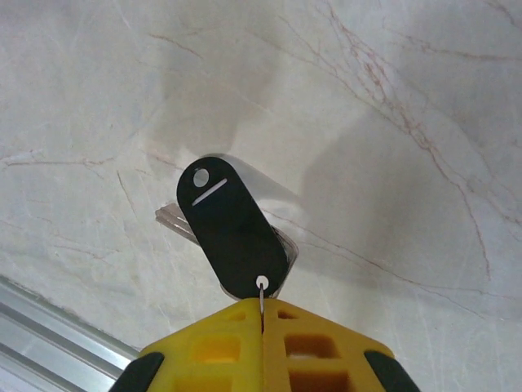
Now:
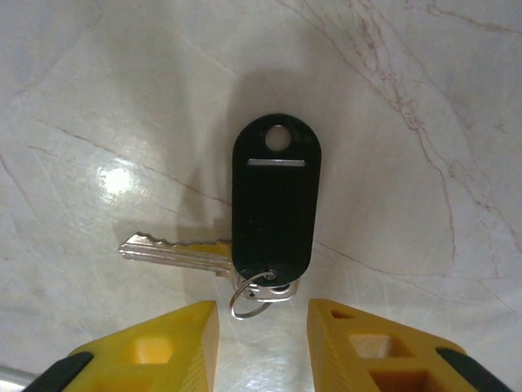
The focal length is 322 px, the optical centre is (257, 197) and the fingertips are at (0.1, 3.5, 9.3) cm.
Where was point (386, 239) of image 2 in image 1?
[412, 250]
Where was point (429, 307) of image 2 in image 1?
[470, 325]
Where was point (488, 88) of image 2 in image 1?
[495, 109]
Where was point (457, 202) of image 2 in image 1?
[482, 216]
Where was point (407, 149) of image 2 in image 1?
[421, 166]
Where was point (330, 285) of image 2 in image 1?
[363, 291]
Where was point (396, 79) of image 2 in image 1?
[403, 107]
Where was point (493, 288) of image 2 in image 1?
out of view
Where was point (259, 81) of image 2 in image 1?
[289, 116]
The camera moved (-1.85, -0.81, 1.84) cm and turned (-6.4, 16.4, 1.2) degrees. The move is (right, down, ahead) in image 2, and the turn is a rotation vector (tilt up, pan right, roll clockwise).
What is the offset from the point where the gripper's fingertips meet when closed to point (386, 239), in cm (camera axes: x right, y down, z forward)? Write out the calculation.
Same point in image 1: (412, 250)
Lens distortion: small
Corrected for the turn = (412, 250) rotated by (6.4, -16.4, -1.2) degrees = (309, 208)
Disparity in x = 309 - 386 = -77 px
Pixels from centre = 309 - 257 = 52 px
Depth = (focal length * move right - pixels from centre * move ahead) / disparity = (322 * (-1.85) - 52 * 1.84) / (-77) = (-595.7 - 95.68) / (-77) = -691.38 / (-77) = 9.0 cm
Right of the camera = (x - centre x) * depth / focal length = (386 - 257) * 9.0 / 322 = 3.6 cm
Down from the camera = (y - centre y) * depth / focal length = (239 - 197) * 9.0 / 322 = 1.2 cm
Offset = (right, down, depth) - fingertips = (3.6, 1.2, 9.0) - (0.1, 3.5, 9.3) = (3.5, -2.3, -0.3) cm
Between the fingers? no
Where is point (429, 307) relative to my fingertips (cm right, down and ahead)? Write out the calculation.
Same point in image 1: (470, 325)
Lens distortion: small
Corrected for the turn = (470, 325) rotated by (6.4, -16.4, -1.2) degrees = (353, 269)
Disparity in x = 353 - 429 = -76 px
Pixels from centre = 353 - 257 = 96 px
Depth = (focal length * move right - pixels from centre * move ahead) / disparity = (322 * (-1.85) - 96 * 1.84) / (-76) = (-595.7 - 176.64) / (-76) = -772.34 / (-76) = 10.2 cm
Right of the camera = (x - centre x) * depth / focal length = (429 - 257) * 10.2 / 322 = 5.4 cm
Down from the camera = (y - centre y) * depth / focal length = (307 - 197) * 10.2 / 322 = 3.5 cm
Offset = (right, down, depth) - fingertips = (5.4, 3.5, 10.2) - (0.1, 3.5, 9.3) = (5.3, 0.0, 0.9) cm
Between the fingers? no
